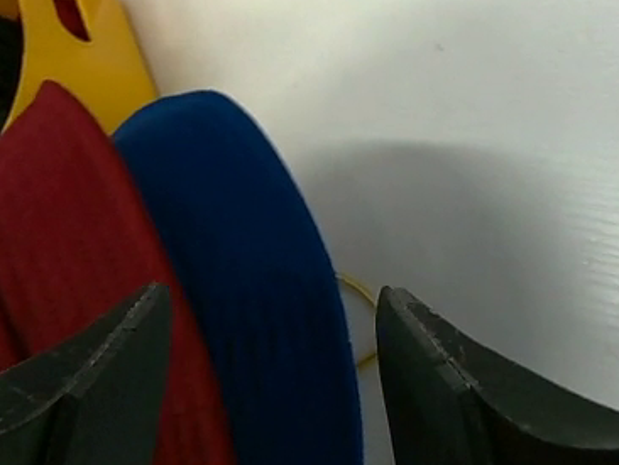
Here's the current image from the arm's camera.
How far is the spot at (239, 195) from where the picture was taken?
Approximately 8.5 in.
Estimate depth: the spot at (301, 457).
Approximately 7.9 in.
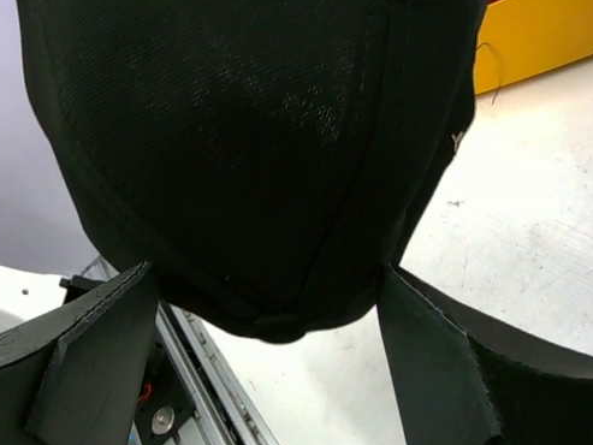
How far is the spot at (39, 61) from where the picture was taken?
Approximately 5.3 in.
Estimate depth: the spot at (331, 67).
Approximately 4.3 in.
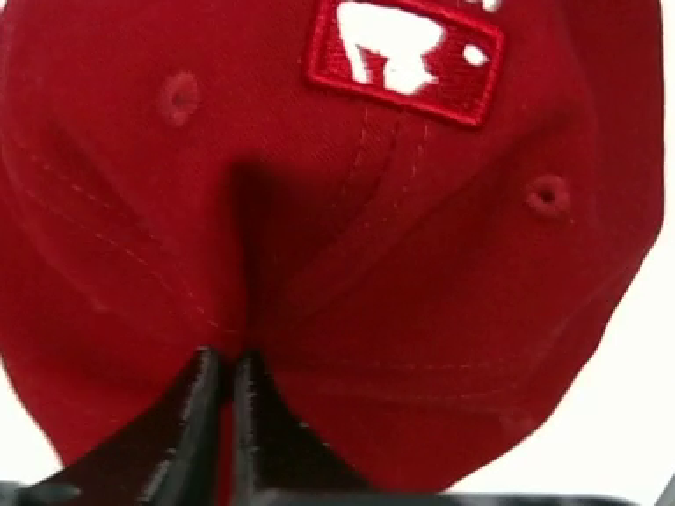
How far is the spot at (290, 30) from where the picture was taken?
Approximately 5.0 in.
Estimate depth: the spot at (58, 220).
Approximately 5.4 in.
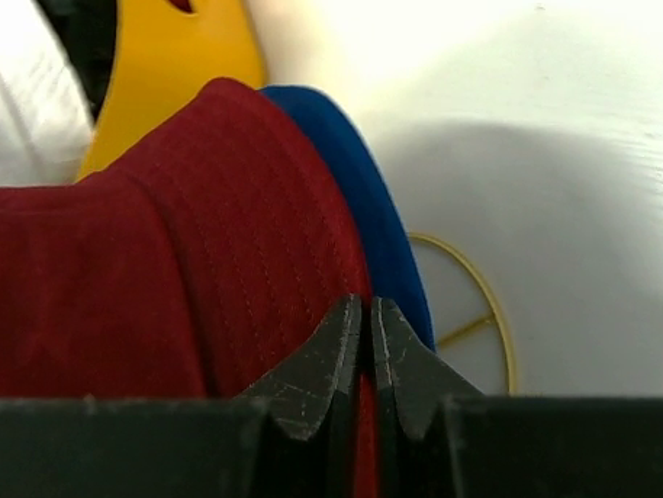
How far is the spot at (31, 15) from where the picture was taken?
Approximately 15.4 in.
Estimate depth: the spot at (314, 63).
Approximately 15.5 in.
